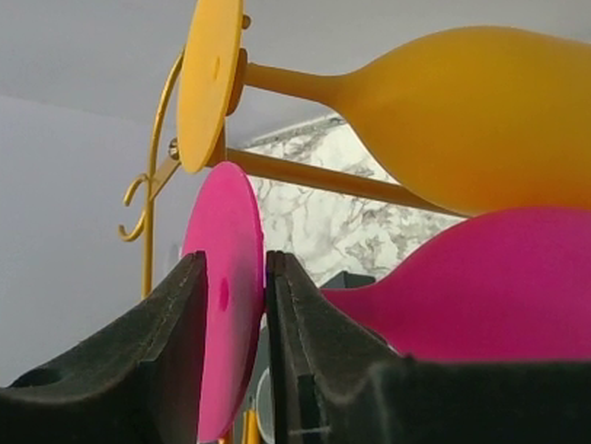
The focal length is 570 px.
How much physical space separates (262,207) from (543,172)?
74.9 cm

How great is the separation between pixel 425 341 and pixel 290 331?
9.0cm

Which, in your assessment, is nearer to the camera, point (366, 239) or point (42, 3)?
point (42, 3)

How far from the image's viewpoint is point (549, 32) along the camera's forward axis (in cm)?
45.4

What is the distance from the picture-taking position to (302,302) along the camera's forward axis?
0.342ft

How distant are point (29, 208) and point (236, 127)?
381 millimetres

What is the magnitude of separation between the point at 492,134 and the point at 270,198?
73.1cm

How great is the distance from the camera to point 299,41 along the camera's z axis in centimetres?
55.3

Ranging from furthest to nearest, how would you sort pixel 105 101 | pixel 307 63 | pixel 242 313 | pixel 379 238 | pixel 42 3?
1. pixel 105 101
2. pixel 379 238
3. pixel 307 63
4. pixel 42 3
5. pixel 242 313

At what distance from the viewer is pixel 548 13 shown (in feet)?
1.39

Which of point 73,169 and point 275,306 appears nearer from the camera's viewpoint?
point 275,306

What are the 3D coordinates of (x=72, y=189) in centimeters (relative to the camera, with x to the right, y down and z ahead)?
(-39.4, -5.6, 98.3)

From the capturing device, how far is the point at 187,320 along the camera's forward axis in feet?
0.31

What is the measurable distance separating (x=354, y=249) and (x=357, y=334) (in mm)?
610

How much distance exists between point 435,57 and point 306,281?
12.9 cm

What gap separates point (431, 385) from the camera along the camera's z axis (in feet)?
0.11

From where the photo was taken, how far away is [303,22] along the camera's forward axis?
50.4cm

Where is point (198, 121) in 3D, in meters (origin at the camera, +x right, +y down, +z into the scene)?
(-0.034, -0.035, 0.196)

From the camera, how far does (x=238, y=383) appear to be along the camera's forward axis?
13.3 cm

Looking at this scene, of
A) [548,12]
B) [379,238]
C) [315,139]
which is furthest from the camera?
[315,139]

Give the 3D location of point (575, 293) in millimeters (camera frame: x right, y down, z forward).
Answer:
(84, 21, 177)

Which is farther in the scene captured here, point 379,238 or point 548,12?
point 379,238

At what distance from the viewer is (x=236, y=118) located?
3.053ft
